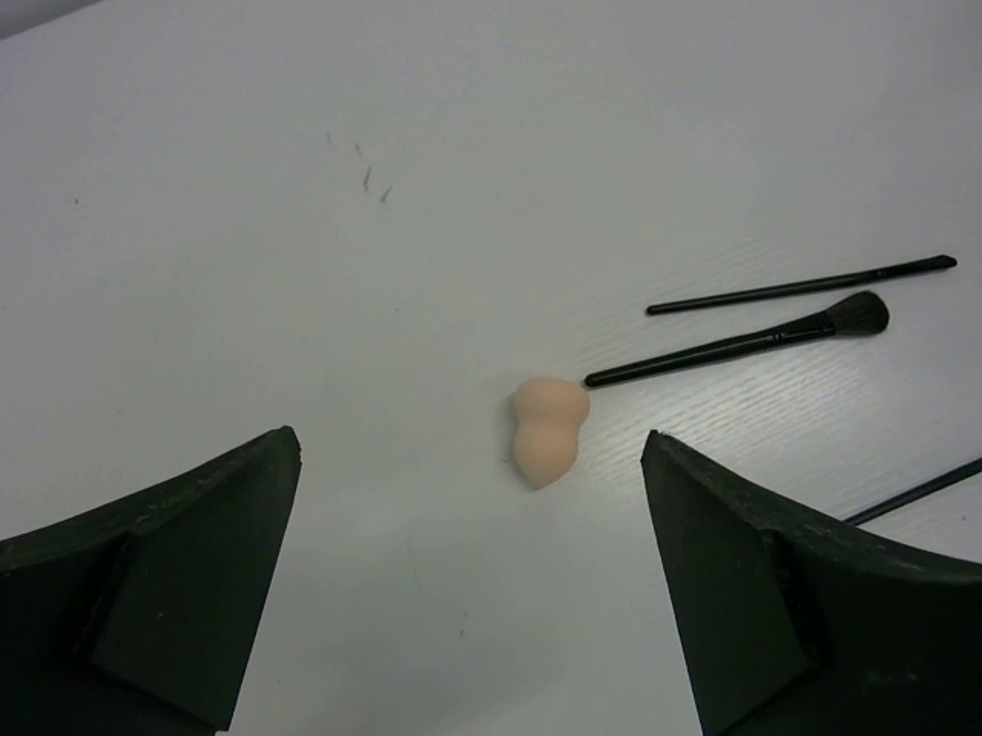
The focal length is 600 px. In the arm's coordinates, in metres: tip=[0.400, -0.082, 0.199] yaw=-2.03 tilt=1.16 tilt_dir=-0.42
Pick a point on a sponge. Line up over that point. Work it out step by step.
Sponge: at (547, 431)
Going straight down, the gripper lands at: (513, 499)
Offset right in the image: about 0.019 m
Offset up in the image: about 0.031 m
Image right, in the arm's axes = (cos(yaw), sin(yaw)) = (cos(-2.03), sin(-2.03)) = (-0.443, -0.896)
Image up, in the arm's axes = (-sin(yaw), cos(yaw)) = (0.896, -0.443)
Move = offset right * image right + offset up * image up = 0.019 * (-0.443, -0.896) + 0.031 * (0.896, -0.443) = (0.019, -0.031) m
Goal = tip + move = (0.400, -0.082) + (0.019, -0.031) = (0.419, -0.113) m
Length of the move = sqrt(0.019^2 + (-0.031)^2) = 0.036 m
Already lined up (within 0.02 m)? 0.036 >= 0.02, so no
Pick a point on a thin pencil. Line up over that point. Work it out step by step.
Thin pencil: at (798, 285)
Going straight down, the gripper lands at: (513, 499)
Offset right in the image: about 0.165 m
Offset up in the image: about 0.116 m
Image right, in the arm's axes = (cos(yaw), sin(yaw)) = (cos(-2.03), sin(-2.03)) = (-0.443, -0.896)
Image up, in the arm's axes = (-sin(yaw), cos(yaw)) = (0.896, -0.443)
Move = offset right * image right + offset up * image up = 0.165 * (-0.443, -0.896) + 0.116 * (0.896, -0.443) = (0.031, -0.199) m
Goal = tip + move = (0.400, -0.082) + (0.031, -0.199) = (0.431, -0.281) m
Length of the move = sqrt(0.031^2 + (-0.199)^2) = 0.201 m
Already lined up (within 0.02 m)? 0.201 >= 0.02, so no
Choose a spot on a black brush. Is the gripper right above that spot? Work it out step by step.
Black brush: at (737, 344)
Going straight down, the gripper lands at: (513, 499)
Offset right in the image: about 0.126 m
Offset up in the image: about 0.082 m
Image right, in the arm's axes = (cos(yaw), sin(yaw)) = (cos(-2.03), sin(-2.03)) = (-0.443, -0.896)
Image up, in the arm's axes = (-sin(yaw), cos(yaw)) = (0.896, -0.443)
Move = offset right * image right + offset up * image up = 0.126 * (-0.443, -0.896) + 0.082 * (0.896, -0.443) = (0.018, -0.149) m
Goal = tip + move = (0.400, -0.082) + (0.018, -0.149) = (0.418, -0.231) m
Length of the move = sqrt(0.018^2 + (-0.149)^2) = 0.150 m
Lined up (within 0.02 m)? 0.150 >= 0.02, so no
